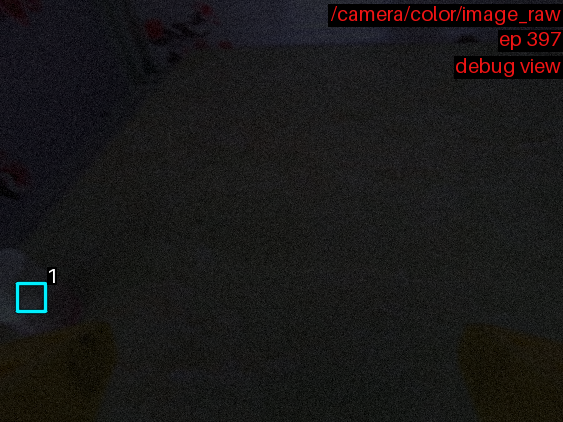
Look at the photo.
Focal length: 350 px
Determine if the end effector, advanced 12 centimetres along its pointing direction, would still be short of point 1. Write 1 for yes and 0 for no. 0
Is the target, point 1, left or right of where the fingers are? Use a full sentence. To bring the tool in line with point 1, nudge it left.
